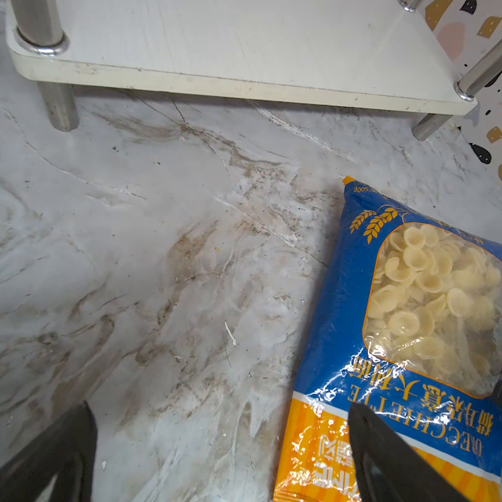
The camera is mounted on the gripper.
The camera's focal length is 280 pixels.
Query: Tell me whether the bag near (407, 347) sits left of the fingers.
Result: No.
Query: Looking down the gripper's axis, how far ahead of the tips is the bag near (407, 347)?
Result: 106 millimetres.
